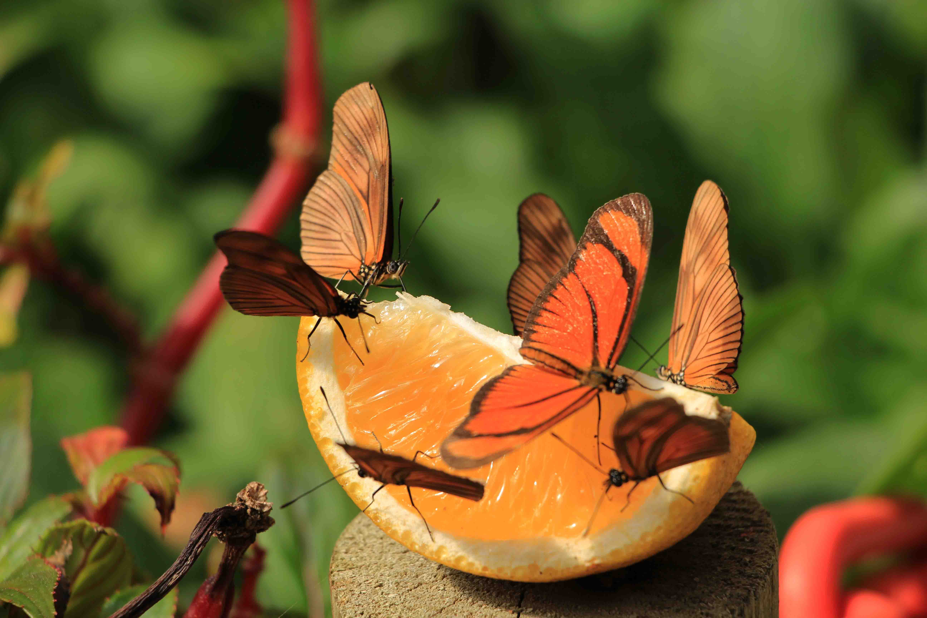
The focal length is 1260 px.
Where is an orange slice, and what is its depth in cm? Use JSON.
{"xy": [515, 482], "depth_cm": 24.0}
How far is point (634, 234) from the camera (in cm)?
22.8
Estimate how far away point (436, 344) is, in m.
0.260
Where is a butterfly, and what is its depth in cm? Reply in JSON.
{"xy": [565, 340], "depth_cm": 22.9}
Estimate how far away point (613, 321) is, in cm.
22.6
